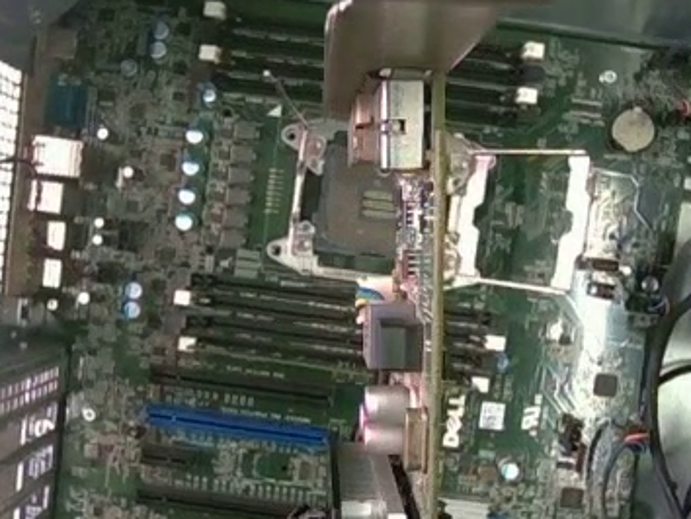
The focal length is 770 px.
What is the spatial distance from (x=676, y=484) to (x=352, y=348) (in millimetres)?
179

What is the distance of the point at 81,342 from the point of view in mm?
377

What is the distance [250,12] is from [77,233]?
0.440ft

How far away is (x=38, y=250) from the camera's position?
361mm

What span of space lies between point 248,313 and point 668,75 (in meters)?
0.23

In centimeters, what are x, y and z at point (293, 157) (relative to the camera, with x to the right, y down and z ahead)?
(-2.5, -4.9, 37.4)

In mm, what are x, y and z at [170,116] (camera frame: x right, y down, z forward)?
(-84, -69, 376)

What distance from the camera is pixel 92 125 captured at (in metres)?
0.38

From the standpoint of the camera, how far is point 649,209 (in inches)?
14.60

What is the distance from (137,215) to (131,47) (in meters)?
0.08

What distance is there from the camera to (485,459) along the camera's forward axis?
1.223 ft

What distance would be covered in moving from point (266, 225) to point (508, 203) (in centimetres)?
11.7

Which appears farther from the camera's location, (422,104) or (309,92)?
(309,92)

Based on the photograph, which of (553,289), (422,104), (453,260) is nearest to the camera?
(422,104)

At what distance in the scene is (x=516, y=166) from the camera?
0.37 meters

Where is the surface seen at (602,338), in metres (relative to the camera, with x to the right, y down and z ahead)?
(0.124, 0.039, 0.372)

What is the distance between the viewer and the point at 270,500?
37.4cm

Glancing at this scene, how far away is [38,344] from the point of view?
36.1 cm

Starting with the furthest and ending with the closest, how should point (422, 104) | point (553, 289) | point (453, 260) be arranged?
1. point (453, 260)
2. point (553, 289)
3. point (422, 104)

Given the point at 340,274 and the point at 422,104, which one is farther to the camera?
the point at 340,274

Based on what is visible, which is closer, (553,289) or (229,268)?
(553,289)

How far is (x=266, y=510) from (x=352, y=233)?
0.14m

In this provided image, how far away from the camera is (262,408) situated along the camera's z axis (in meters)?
0.37
